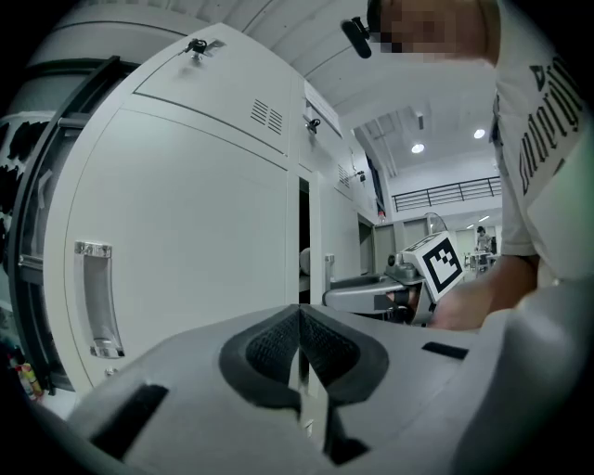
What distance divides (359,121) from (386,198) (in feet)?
14.218

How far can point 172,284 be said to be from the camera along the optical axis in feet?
0.339

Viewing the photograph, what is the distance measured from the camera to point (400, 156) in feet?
14.020

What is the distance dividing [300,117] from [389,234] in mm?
580

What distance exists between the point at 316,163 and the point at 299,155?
58 millimetres

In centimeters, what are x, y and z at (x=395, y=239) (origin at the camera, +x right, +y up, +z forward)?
(43.2, -1.6, 54.1)

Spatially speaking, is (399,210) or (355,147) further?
(399,210)

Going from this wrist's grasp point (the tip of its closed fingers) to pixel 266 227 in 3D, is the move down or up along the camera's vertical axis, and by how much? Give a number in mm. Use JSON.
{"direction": "up", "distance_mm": 65}

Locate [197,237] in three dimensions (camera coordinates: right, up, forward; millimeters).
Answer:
(-103, -1, 127)

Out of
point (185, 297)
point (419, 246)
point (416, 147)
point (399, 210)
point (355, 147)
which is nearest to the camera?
point (185, 297)

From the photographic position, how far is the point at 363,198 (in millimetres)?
543

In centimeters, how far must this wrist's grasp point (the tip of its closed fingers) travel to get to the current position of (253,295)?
8.7

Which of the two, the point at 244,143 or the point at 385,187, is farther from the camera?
the point at 385,187

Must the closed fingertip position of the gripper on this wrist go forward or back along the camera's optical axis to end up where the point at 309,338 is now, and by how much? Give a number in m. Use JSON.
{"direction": "back", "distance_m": 0.025}

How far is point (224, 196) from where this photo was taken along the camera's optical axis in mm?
151

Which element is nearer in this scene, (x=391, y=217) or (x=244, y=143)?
(x=244, y=143)

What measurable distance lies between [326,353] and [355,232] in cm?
39.8

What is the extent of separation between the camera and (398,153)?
4153 millimetres

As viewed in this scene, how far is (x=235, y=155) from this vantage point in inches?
6.46

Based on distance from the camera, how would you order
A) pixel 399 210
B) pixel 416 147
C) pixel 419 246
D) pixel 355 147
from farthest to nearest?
pixel 399 210 → pixel 416 147 → pixel 355 147 → pixel 419 246

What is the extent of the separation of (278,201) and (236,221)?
0.077 m

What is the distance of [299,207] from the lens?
243mm

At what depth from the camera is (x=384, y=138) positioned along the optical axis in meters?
3.601

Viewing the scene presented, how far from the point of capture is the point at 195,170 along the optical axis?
5.02 inches

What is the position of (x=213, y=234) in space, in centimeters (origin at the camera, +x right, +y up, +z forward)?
(-9.1, 0.2, 13.9)

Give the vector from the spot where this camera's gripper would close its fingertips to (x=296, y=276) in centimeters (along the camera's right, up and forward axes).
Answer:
(-0.9, -1.3, 11.2)

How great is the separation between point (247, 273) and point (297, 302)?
4.08 inches
